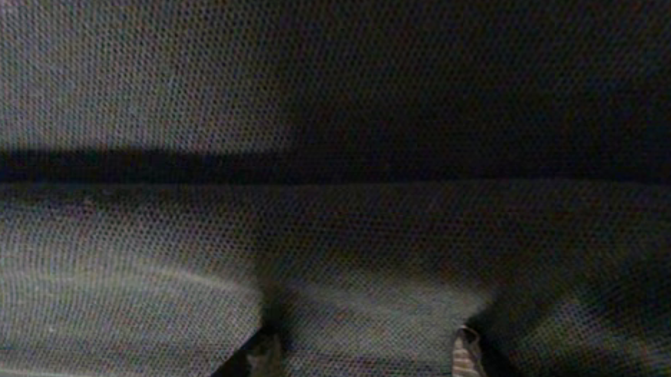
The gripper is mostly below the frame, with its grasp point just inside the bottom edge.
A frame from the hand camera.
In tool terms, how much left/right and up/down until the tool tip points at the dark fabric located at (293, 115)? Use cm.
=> 1.2 left, 5.0 up
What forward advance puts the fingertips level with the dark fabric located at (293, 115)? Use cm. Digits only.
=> 0.5
